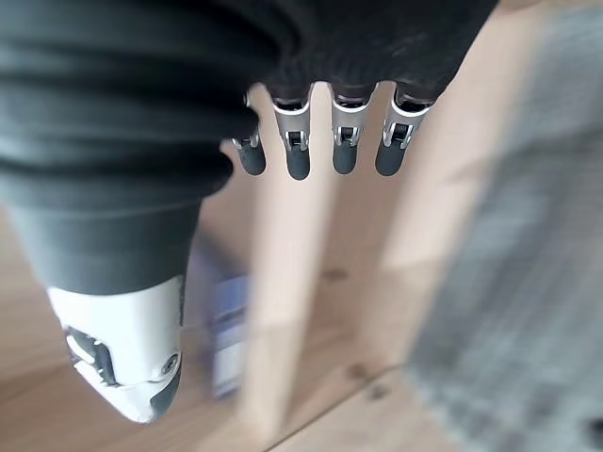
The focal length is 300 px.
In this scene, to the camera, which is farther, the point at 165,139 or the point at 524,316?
the point at 524,316

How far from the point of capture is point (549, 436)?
58.3cm

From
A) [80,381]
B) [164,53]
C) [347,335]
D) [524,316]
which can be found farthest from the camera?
[347,335]

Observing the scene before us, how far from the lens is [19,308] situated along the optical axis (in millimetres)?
445

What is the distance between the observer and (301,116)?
0.426 ft

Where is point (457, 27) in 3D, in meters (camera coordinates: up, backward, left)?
(0.046, -0.065, -0.037)

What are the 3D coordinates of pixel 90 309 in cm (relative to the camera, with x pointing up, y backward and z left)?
(-1.5, -6.2, 4.1)

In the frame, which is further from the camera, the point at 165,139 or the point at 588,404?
the point at 588,404

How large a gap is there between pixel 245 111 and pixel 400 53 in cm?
4.2

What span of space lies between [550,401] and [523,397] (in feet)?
0.15

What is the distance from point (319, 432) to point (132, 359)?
0.60 meters

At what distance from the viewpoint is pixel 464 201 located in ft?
1.68

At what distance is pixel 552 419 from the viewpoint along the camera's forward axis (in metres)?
0.58

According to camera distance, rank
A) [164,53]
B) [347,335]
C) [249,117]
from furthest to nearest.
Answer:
1. [347,335]
2. [249,117]
3. [164,53]

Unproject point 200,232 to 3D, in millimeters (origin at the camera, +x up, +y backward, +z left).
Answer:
(13, -559, 165)

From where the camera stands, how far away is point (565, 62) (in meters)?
0.50

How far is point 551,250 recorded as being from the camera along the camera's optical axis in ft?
1.81

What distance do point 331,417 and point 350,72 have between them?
2.156 ft

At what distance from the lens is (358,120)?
0.478 feet

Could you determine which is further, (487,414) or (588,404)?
(487,414)

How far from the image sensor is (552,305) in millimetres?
559

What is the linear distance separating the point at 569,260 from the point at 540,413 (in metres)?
0.32

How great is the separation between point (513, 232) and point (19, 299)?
2.856 feet
